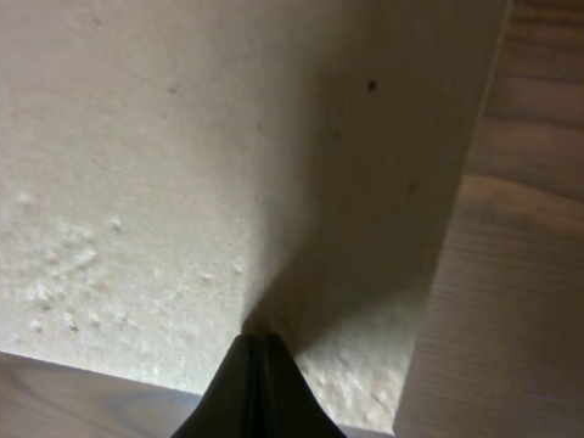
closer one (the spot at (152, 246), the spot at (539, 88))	spot at (152, 246)
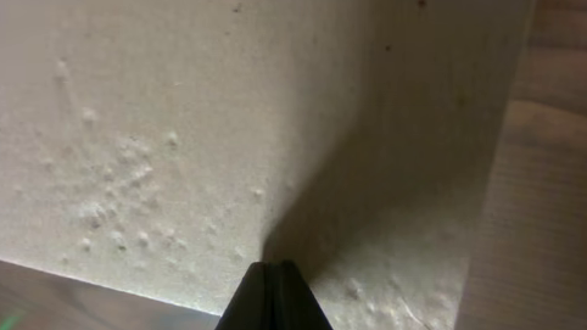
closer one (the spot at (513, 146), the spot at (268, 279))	spot at (268, 279)
